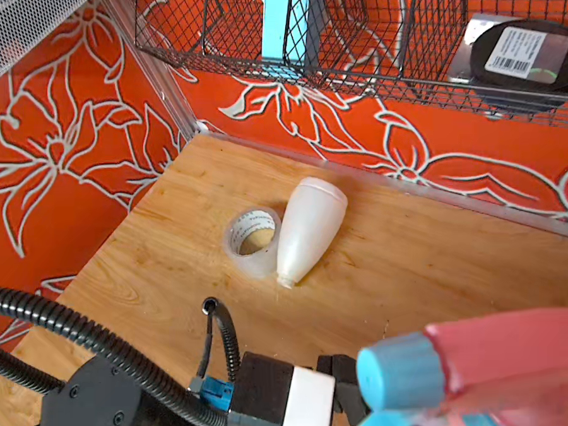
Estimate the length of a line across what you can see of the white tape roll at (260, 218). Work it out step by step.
Real size ≈ 10.1 cm
Edge pixels: (247, 274), (253, 208)
Size in pixels = √((253 - 247)² + (274 - 208)²) = 66 px
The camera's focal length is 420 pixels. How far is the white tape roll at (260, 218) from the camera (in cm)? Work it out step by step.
Distance = focal length · real size / size in pixels = 420 · 10.1 / 66 = 64.3 cm
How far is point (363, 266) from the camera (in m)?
0.594
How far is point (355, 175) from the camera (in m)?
0.705
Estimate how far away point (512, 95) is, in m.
0.312
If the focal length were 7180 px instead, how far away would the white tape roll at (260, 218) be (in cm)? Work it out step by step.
Distance = focal length · real size / size in pixels = 7180 · 10.1 / 66 = 1098.8 cm
